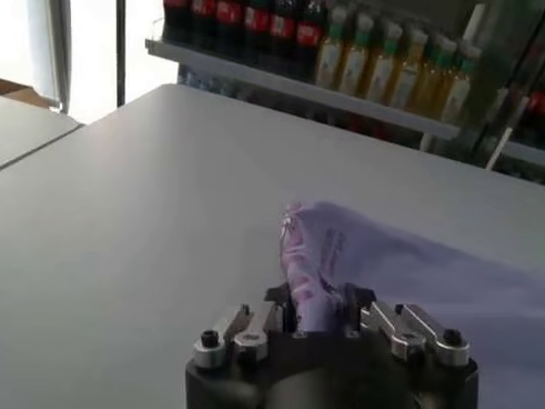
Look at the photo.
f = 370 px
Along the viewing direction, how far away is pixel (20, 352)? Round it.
18cm
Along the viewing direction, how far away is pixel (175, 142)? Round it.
36cm
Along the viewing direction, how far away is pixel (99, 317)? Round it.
20cm
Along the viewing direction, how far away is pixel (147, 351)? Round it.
19cm
